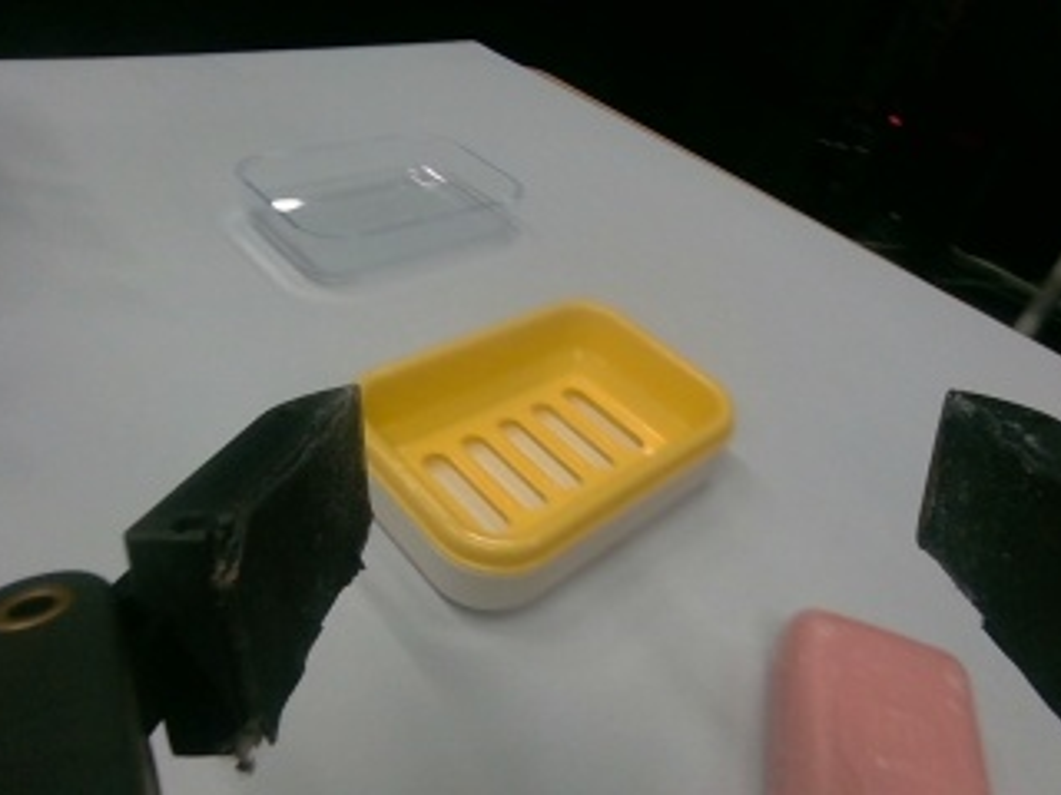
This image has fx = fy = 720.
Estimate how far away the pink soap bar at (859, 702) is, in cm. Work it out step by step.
True size ≈ 5.4 cm
Edge pixels: (774, 702), (973, 702)
Apparent size = 973 - 774 = 199 px
Depth = focal length × true size / apparent size = 720 × 5.4 / 199 = 19.5 cm
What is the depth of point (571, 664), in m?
0.217
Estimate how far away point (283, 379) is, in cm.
29.0
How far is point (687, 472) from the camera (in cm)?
25.3
